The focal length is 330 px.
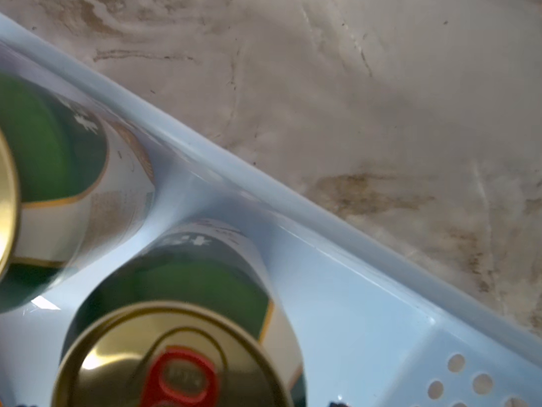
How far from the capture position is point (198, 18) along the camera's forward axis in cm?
17.4

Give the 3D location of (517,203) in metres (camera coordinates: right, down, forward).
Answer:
(0.113, 0.002, 0.198)

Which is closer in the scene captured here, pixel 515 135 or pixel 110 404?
pixel 110 404

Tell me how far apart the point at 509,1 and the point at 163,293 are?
202 mm

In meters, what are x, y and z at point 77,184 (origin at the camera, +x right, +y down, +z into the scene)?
(-0.049, -0.005, 0.077)

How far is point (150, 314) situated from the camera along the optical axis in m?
0.067

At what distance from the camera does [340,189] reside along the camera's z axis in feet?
0.616

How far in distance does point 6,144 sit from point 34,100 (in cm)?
1.7

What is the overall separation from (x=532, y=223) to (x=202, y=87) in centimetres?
17.2

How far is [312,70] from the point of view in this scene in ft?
0.599

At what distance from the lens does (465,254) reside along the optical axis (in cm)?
19.7

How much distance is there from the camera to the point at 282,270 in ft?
0.604

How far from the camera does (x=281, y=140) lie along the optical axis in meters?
0.183

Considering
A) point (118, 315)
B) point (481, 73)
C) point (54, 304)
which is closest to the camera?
point (118, 315)

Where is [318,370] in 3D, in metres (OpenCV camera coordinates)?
(0.024, 0.085, 0.189)

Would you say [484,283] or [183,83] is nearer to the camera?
[183,83]

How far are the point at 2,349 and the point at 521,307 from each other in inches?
11.26

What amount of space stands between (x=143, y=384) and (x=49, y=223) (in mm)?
40

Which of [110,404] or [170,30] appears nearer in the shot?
[110,404]

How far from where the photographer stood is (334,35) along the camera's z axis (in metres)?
0.183

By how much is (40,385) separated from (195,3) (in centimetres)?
22.2

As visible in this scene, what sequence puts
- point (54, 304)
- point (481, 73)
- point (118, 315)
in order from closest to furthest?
point (118, 315) < point (54, 304) < point (481, 73)

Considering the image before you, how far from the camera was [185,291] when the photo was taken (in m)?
0.070
